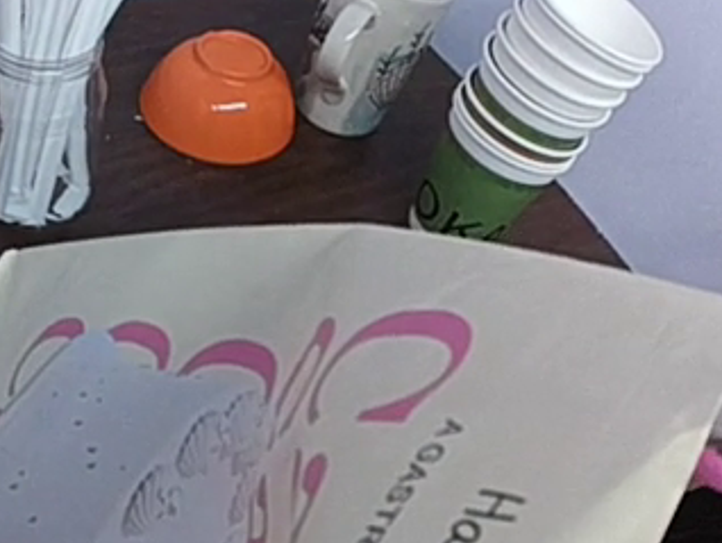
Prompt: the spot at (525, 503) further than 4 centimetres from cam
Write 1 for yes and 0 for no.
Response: 1

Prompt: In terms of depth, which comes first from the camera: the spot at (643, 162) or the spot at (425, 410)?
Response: The spot at (425, 410).

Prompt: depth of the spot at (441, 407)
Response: ~10.0 centimetres.

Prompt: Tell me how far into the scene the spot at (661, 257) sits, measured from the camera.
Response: ~67.3 centimetres.

